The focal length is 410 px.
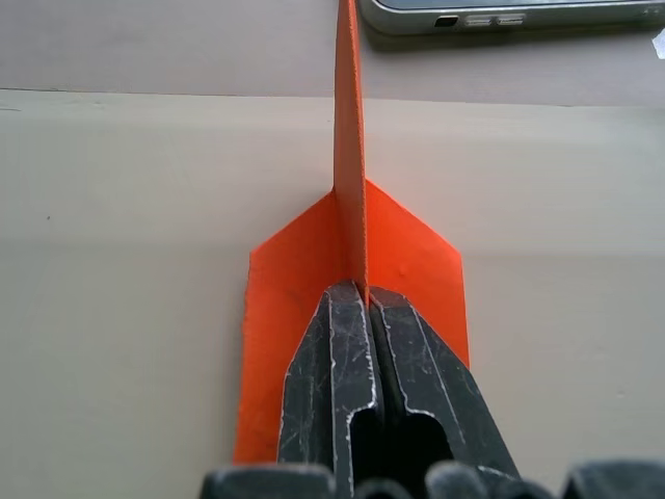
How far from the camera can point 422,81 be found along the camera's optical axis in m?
0.175

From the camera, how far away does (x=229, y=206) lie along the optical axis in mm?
139

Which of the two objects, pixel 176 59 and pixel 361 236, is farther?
pixel 176 59

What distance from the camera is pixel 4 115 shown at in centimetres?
15.5

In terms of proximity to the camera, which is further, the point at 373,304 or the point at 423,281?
the point at 423,281

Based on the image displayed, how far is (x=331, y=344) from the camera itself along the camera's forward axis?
0.221ft

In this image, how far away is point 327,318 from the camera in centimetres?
7.5

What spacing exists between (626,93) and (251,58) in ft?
0.558

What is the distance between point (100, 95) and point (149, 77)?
22 millimetres

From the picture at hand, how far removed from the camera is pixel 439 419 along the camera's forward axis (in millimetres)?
59

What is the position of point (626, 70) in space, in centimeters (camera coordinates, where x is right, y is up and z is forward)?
(13.7, 8.2, 18.7)

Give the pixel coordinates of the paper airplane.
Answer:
(353, 251)

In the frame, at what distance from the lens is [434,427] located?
0.198ft

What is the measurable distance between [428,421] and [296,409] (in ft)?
0.064

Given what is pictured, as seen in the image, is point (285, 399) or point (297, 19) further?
point (297, 19)

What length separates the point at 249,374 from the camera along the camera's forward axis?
10.8cm

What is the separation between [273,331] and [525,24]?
0.185 meters

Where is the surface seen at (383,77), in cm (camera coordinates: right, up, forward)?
(2.2, 7.3, 17.5)
